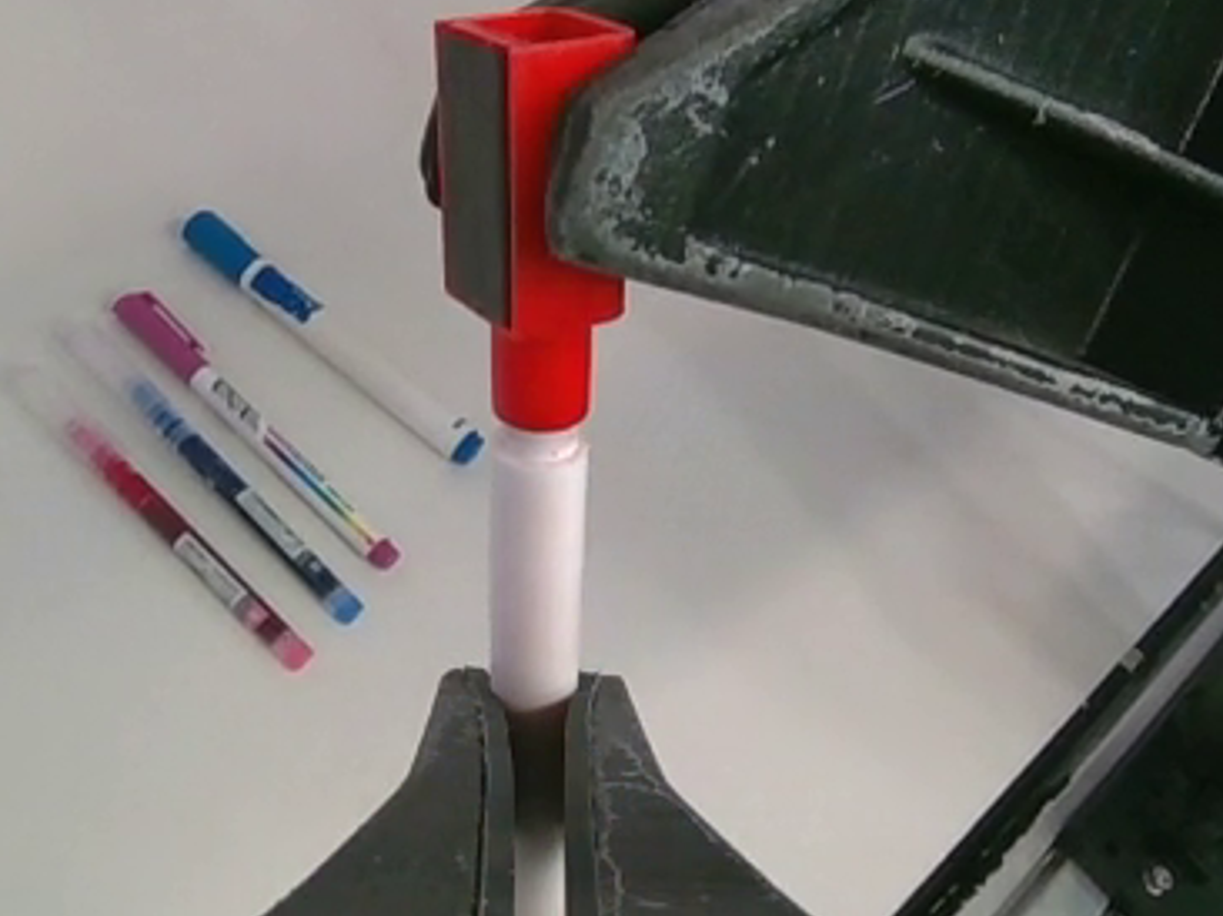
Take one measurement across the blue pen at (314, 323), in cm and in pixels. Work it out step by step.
Physical size ≈ 14.6 cm
Edges: (188, 219), (476, 457)
Size in the image = √((476 - 188)² + (457 - 219)²) = 374 px
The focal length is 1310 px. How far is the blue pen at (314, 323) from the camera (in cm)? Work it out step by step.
Depth = focal length · physical size / size in the image = 1310 · 14.6 / 374 = 51.1 cm
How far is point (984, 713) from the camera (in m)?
0.520
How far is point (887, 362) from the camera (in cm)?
61.1
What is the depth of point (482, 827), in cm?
9.9
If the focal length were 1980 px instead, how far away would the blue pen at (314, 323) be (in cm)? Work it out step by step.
Depth = focal length · physical size / size in the image = 1980 · 14.6 / 374 = 77.3 cm
